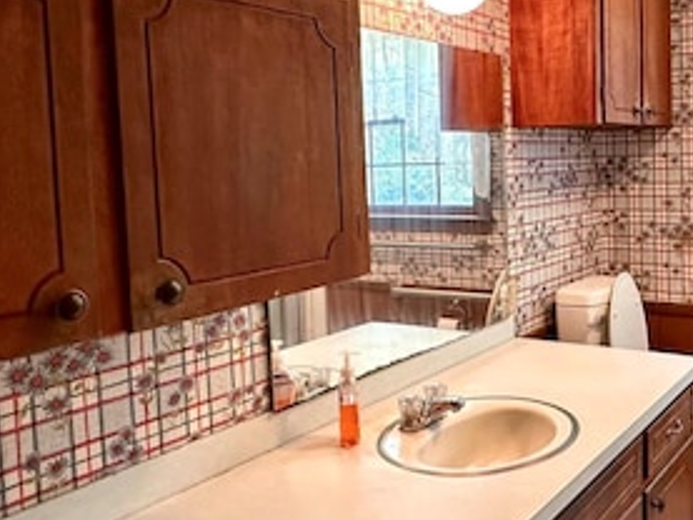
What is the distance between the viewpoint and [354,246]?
1302 mm

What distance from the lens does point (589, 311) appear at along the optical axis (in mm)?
2578

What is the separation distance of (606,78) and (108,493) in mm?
1789

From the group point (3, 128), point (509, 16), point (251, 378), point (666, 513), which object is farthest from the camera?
point (509, 16)

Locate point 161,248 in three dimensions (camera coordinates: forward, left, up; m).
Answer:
(1.01, 0.22, 0.02)

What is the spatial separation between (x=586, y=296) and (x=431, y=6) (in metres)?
1.17

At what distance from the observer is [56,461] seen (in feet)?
4.25

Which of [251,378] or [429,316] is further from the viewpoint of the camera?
[429,316]

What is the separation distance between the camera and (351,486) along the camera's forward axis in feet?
4.70

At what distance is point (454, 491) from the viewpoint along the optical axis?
54.1 inches

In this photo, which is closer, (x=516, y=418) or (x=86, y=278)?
(x=86, y=278)

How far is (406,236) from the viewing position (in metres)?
2.00

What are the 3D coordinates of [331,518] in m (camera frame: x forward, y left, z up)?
(1.31, 0.02, -0.42)

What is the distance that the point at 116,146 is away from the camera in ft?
3.11

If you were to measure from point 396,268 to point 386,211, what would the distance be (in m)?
0.15

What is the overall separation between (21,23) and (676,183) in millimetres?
2573

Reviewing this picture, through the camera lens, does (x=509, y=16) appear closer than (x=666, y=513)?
No

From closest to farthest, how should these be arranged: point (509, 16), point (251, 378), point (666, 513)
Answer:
point (251, 378) → point (666, 513) → point (509, 16)

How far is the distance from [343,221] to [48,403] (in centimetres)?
53

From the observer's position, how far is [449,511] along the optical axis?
1.30m

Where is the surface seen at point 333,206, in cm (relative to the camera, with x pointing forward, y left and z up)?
(126, 1, 9)

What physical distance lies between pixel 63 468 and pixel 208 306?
433 mm

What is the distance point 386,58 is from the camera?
6.33 feet
